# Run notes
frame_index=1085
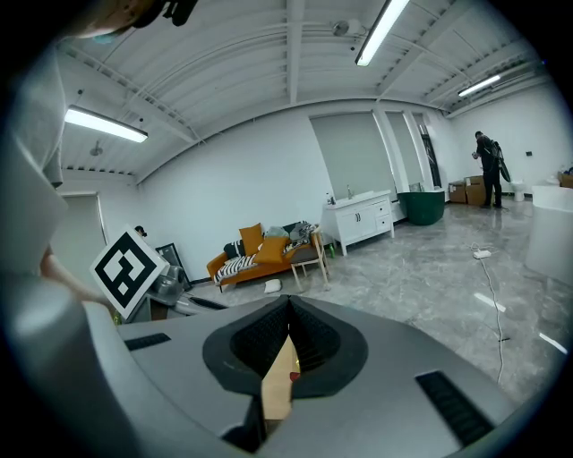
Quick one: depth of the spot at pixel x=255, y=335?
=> 0.2 feet, roughly.
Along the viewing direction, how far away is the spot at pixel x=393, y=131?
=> Close to 7.2 feet.
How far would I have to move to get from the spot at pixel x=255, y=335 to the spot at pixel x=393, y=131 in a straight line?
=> Around 12.8 feet.
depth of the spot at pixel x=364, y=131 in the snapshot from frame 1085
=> 7.2 feet.
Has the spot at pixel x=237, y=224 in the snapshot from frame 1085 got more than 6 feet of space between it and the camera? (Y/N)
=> Y
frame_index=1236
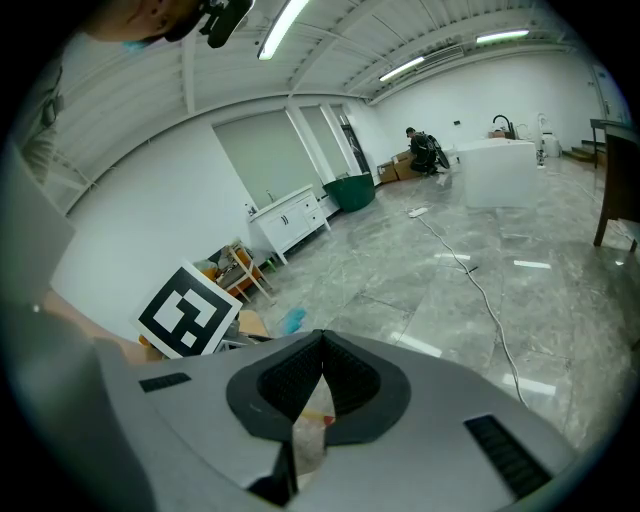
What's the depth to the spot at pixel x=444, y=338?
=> I'd say 1.6 feet.
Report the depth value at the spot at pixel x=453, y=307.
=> The camera is 1.9 feet from the spot at pixel x=453, y=307.
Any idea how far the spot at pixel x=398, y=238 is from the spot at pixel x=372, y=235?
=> I'd say 1.1 feet.
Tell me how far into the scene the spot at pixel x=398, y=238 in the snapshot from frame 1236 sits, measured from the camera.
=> Somewhere near 4.3 feet.
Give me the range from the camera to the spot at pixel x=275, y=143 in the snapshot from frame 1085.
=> It's about 7.0 feet away.
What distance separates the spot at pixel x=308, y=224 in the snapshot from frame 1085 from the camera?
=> Maybe 7.1 feet.
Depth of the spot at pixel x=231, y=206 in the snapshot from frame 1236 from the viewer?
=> Depth: 6.5 feet.
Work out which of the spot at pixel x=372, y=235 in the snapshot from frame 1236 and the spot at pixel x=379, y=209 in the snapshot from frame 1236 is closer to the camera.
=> The spot at pixel x=372, y=235 in the snapshot from frame 1236 is nearer the lens.
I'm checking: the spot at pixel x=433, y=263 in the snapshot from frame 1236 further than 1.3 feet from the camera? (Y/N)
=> Y
